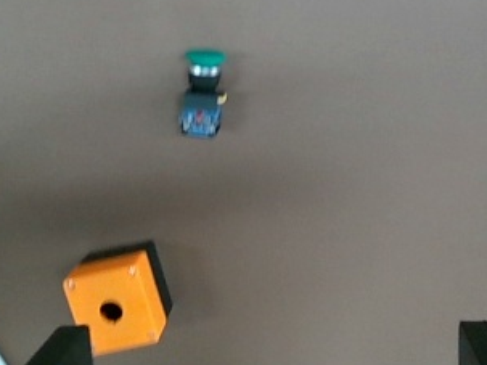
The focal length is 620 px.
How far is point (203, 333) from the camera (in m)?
0.646
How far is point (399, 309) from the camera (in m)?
0.642
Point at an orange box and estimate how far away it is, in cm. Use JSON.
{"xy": [114, 290], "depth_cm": 56.8}
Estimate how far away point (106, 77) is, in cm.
59.5
